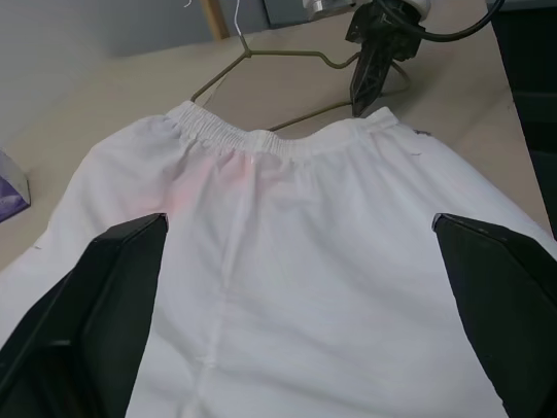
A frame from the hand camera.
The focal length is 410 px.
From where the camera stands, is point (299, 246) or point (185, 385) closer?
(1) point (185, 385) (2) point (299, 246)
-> (1) point (185, 385)
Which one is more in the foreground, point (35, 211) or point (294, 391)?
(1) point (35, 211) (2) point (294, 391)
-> (2) point (294, 391)
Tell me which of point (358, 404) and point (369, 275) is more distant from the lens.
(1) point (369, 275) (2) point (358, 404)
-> (1) point (369, 275)
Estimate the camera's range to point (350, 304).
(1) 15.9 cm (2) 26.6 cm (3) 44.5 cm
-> (2) 26.6 cm
